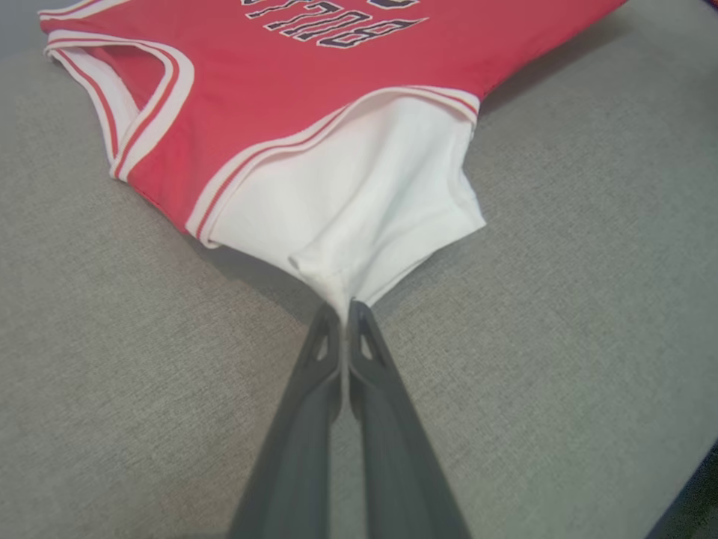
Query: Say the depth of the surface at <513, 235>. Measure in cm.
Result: 20.5 centimeters
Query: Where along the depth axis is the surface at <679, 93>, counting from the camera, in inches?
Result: 11.2 inches
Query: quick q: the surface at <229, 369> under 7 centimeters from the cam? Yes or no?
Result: No
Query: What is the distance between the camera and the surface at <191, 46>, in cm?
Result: 23.2 centimeters
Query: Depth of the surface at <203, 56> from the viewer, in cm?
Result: 22.6 centimeters
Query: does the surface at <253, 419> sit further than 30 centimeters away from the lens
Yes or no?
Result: No
